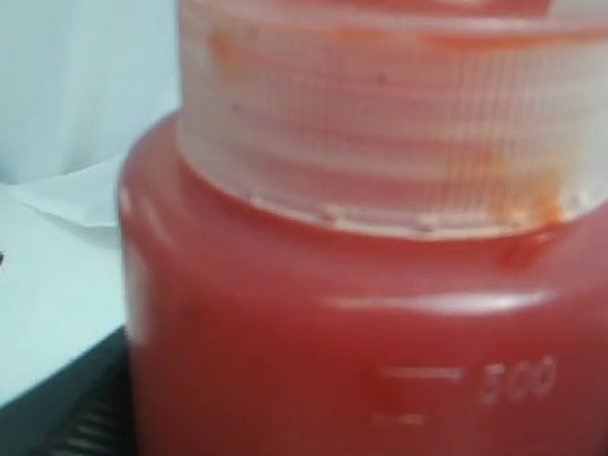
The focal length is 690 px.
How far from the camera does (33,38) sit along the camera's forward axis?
68.6 centimetres

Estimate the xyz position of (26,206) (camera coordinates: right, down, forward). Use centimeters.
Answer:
(-31.1, -2.5, 81.1)

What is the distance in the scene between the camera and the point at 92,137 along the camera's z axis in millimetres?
713

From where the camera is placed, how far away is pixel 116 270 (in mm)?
615

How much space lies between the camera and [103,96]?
0.660 metres

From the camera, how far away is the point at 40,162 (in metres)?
0.813

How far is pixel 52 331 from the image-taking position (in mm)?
522

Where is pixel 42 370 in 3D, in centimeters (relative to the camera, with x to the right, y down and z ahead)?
(-16.9, 9.3, 47.5)

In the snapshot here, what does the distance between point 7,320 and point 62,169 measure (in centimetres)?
27.8

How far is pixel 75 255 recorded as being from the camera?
25.77 inches

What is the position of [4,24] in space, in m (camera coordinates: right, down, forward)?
(-0.293, -0.201, 0.703)

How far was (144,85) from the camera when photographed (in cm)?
60.2

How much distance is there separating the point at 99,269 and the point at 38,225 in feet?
0.530

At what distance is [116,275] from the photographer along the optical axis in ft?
1.986
